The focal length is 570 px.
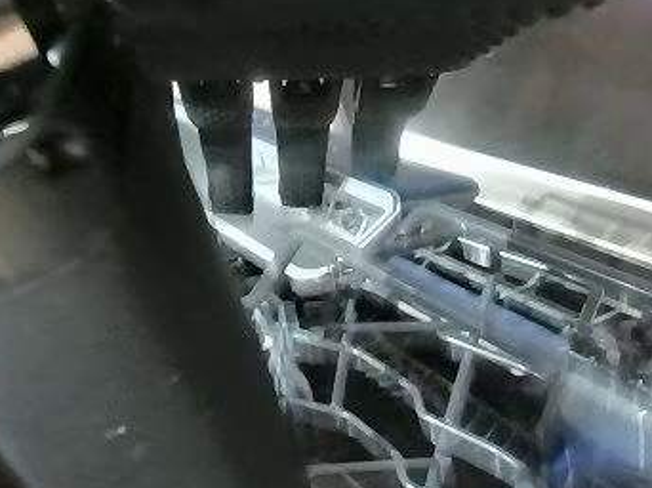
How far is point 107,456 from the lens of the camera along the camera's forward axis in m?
0.068

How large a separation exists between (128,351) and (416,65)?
0.048 metres

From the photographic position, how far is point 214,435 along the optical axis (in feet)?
0.242

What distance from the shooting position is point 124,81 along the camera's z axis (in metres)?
0.058

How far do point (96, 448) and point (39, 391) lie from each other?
0.038ft

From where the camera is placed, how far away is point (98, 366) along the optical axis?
6.0 centimetres

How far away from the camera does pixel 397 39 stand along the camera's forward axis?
2.70 inches

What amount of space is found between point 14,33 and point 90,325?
0.092ft

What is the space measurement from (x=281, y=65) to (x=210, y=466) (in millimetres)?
53

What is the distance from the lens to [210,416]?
72mm

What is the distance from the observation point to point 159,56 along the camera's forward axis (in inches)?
2.58

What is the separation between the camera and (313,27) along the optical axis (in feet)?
0.214

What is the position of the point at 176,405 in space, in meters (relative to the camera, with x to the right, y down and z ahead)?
(-0.018, 0.020, 0.067)

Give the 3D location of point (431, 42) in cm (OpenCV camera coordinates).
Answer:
(1.2, -2.2, 7.0)

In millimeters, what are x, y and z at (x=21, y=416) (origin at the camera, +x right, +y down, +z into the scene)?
(-35, 20, 62)

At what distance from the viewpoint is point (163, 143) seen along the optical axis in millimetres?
63
